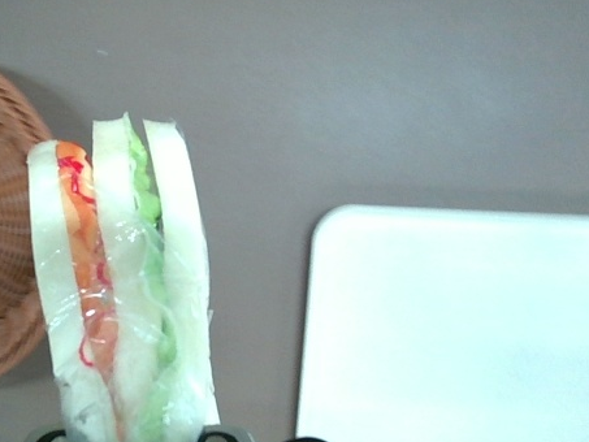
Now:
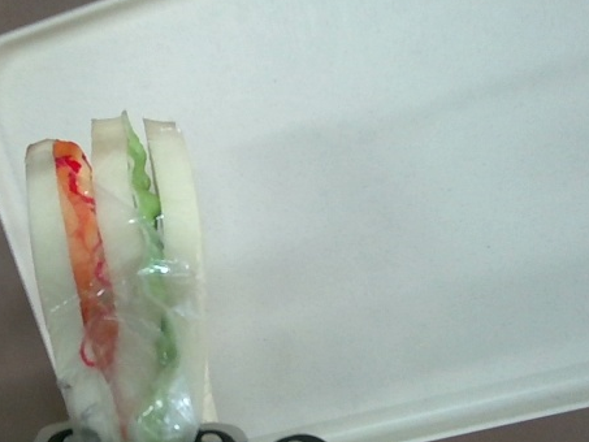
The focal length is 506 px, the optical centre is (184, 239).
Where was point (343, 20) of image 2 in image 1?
[540, 260]
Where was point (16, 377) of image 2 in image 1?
[262, 392]
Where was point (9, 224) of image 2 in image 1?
[306, 303]
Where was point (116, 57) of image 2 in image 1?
[409, 234]
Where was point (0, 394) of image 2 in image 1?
[247, 399]
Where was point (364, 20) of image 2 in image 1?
[551, 264]
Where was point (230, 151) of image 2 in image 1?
[450, 307]
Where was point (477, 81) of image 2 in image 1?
out of view
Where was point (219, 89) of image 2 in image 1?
[458, 271]
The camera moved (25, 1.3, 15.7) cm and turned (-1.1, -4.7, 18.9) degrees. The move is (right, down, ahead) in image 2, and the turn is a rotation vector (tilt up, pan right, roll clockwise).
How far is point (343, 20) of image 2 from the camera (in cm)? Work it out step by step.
In image 1: (540, 260)
Lens distortion: small
With the camera's turn undone = (540, 260) rotated by (1.1, 4.7, -18.9) degrees = (591, 120)
Parallax in x = 591 - 343 = 248 px
Pixels from centre = 591 - 184 = 407 px
Depth = (focal length * move right - pixels from centre * move ahead) / parallax = (506 * 25 - 407 * 15.7) / 248 = (12650 - 6389.9) / 248 = 6260.1 / 248 = 25.2 cm
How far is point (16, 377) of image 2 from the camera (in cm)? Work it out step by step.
In image 1: (262, 392)
Lens distortion: small
With the camera's turn undone = (262, 392) rotated by (1.1, 4.7, -18.9) degrees = (349, 344)
Parallax in x = 349 - 16 = 333 px
Pixels from centre = 349 - 184 = 165 px
Depth = (focal length * move right - pixels from centre * move ahead) / parallax = (506 * 25 - 165 * 15.7) / 333 = (12650 - 2590.5) / 333 = 10059.5 / 333 = 30.2 cm
